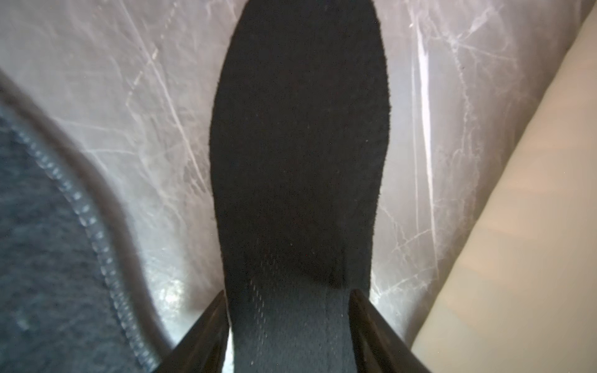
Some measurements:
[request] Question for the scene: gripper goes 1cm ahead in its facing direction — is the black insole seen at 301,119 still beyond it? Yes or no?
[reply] Yes
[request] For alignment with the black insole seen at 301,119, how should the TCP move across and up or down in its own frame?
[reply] 0.4cm to the right / 7.1cm up
